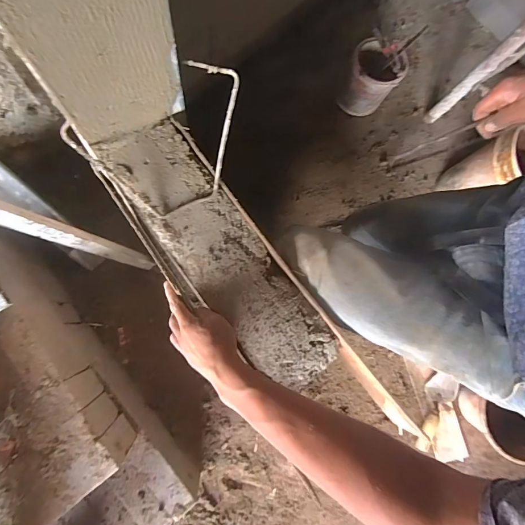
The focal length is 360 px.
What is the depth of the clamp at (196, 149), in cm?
56.2
